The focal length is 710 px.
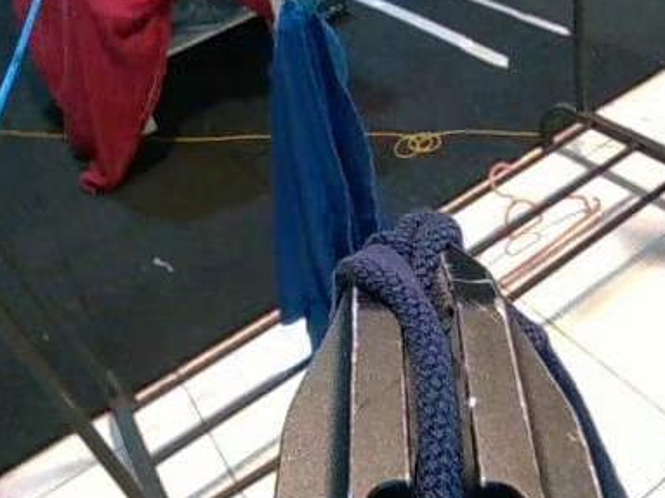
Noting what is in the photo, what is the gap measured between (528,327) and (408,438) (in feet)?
0.177

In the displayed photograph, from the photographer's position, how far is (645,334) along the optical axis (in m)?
1.118

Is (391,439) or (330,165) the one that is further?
(330,165)

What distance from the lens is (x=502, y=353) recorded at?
80mm

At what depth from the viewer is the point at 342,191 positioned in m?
0.738

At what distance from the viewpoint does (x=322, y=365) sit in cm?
8.4

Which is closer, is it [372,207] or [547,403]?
[547,403]

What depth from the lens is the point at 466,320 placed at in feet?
0.278

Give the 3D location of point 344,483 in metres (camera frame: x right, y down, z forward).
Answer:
(0.001, 0.022, 0.070)

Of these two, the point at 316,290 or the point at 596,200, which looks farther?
the point at 596,200

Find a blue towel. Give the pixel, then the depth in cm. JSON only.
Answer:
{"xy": [320, 172], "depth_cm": 73.2}

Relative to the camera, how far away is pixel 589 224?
4.257ft

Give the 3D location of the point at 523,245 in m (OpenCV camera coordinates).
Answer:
(0.354, -0.007, 1.301)

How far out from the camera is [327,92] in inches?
26.91

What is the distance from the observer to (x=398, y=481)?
69 mm

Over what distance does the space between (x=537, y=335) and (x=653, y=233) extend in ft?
4.149

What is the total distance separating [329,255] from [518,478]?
2.372ft

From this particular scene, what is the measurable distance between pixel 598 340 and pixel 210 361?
650mm
